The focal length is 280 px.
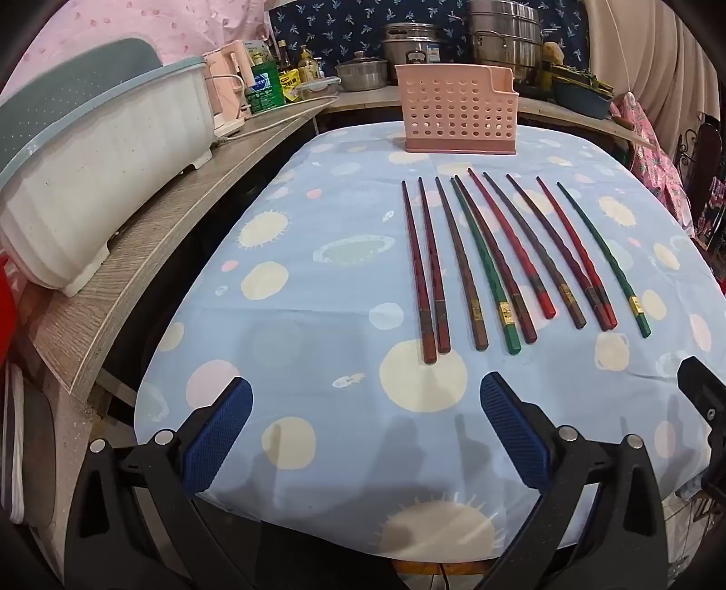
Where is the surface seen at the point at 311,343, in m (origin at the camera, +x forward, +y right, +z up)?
(0.193, -0.037, -0.035)

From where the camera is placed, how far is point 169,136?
26.5cm

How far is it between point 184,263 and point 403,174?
55.5 centimetres

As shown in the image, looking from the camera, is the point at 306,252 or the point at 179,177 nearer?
the point at 306,252

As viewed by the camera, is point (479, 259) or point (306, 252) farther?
point (306, 252)

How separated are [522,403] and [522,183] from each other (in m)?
0.317

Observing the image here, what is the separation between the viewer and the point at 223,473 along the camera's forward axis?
132 millimetres

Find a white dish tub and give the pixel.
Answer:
(91,181)

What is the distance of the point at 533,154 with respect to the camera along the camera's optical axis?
357 millimetres

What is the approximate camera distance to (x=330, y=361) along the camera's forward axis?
7.14 inches

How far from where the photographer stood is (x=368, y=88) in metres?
0.775

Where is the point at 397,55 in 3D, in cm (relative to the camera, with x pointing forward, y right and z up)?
(70.0, 11.5, 83.0)

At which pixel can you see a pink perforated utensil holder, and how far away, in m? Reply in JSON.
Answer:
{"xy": [456, 114], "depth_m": 0.334}

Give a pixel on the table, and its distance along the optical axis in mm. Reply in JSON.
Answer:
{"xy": [318, 282], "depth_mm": 232}

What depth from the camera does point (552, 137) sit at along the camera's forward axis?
0.423 m

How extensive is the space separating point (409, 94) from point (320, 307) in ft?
1.109

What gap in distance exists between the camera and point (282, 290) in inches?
9.16

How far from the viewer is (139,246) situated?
0.220 m

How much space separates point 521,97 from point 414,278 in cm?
87.0

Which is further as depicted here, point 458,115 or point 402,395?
point 458,115
